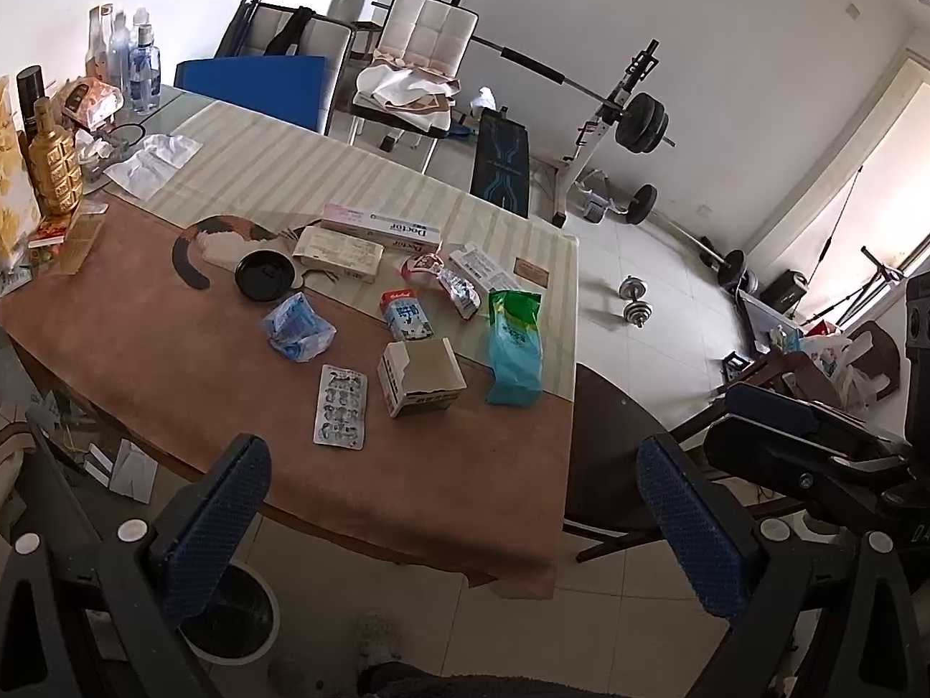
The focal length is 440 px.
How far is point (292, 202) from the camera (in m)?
0.75
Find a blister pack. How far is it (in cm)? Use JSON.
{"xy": [340, 407], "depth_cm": 55.4}
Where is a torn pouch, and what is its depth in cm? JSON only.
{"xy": [454, 284], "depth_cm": 72.2}
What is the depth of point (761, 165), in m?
2.28
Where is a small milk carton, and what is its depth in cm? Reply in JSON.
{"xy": [407, 314], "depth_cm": 65.3}
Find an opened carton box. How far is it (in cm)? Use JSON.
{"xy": [419, 379], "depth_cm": 53.5}
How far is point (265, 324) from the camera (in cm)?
57.8
